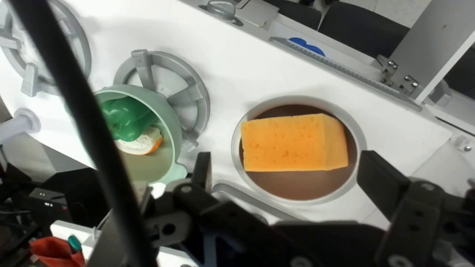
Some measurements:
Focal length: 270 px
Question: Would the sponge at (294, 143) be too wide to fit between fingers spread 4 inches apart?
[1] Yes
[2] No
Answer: 2

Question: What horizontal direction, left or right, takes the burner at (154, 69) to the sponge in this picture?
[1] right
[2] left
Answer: 1

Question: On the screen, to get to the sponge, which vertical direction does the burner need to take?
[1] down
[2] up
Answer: 1

